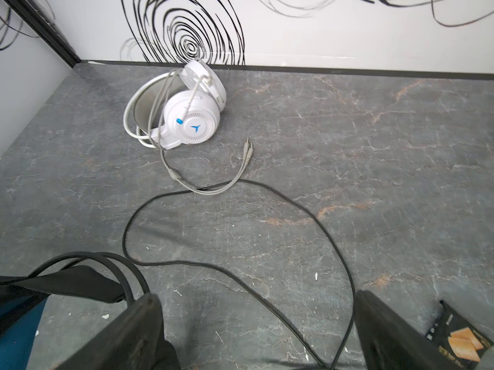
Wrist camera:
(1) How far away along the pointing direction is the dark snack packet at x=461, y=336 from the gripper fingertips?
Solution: approx. 6.9 cm
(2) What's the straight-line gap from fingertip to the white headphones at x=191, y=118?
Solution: approx. 32.4 cm
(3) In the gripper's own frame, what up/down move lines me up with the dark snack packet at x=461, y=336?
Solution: down: 15.6 cm
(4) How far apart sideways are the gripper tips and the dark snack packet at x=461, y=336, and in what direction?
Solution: right: 22.8 cm
